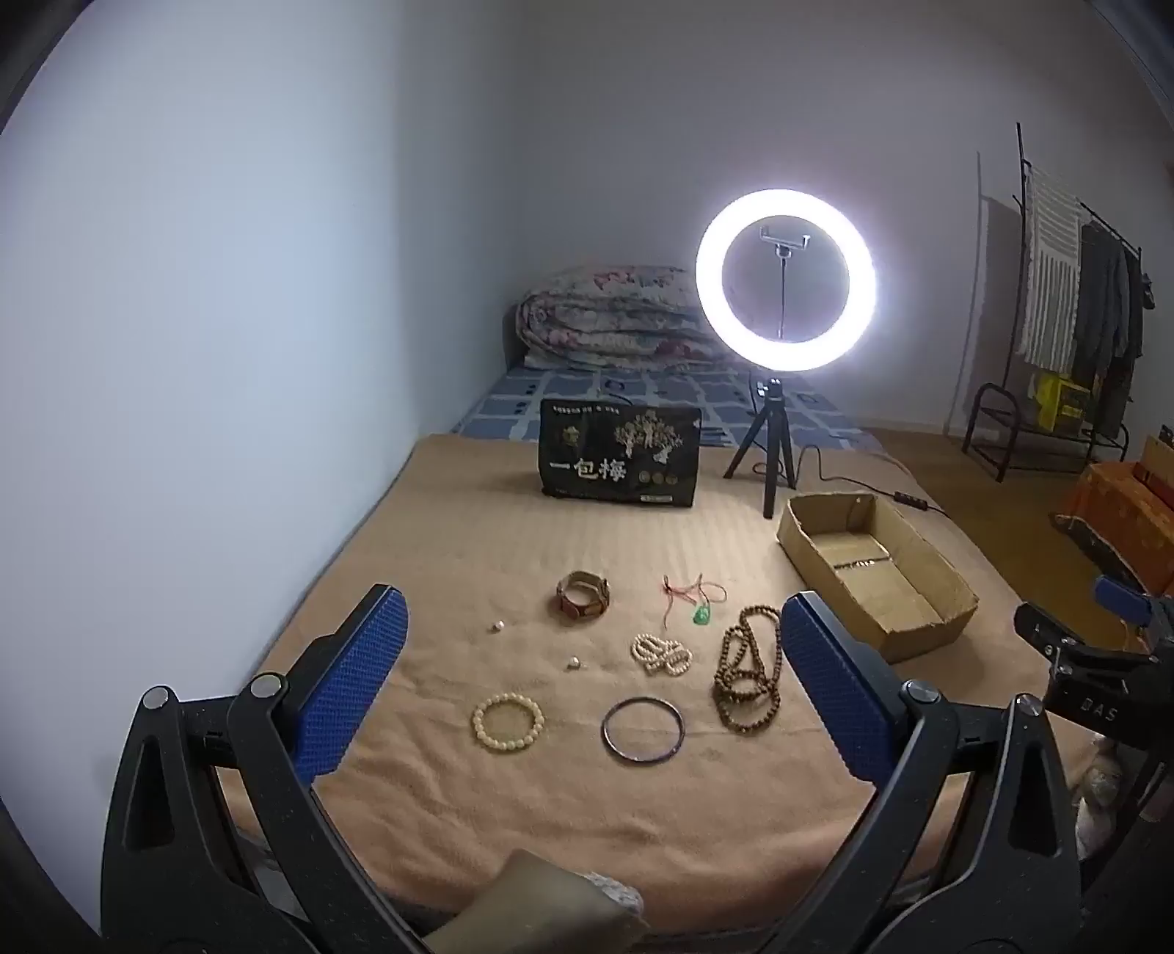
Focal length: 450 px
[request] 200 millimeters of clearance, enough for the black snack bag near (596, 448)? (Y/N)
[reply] Y
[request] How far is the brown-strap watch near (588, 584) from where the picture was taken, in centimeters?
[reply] ~50.0 centimeters
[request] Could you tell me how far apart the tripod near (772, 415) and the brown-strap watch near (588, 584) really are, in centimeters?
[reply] ~37.1 centimeters
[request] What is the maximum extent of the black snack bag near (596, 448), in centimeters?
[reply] ~23.1 centimeters
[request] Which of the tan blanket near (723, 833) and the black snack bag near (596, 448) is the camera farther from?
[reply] The black snack bag
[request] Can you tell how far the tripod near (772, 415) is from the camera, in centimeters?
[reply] ~63.7 centimeters
